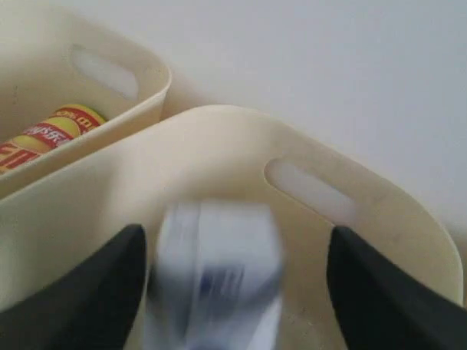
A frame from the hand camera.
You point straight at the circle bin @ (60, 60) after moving 162 millimetres left and 28 millimetres up.
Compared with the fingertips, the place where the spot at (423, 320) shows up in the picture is lower.
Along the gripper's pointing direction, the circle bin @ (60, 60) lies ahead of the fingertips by 251 millimetres.
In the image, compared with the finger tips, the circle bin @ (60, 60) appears higher.
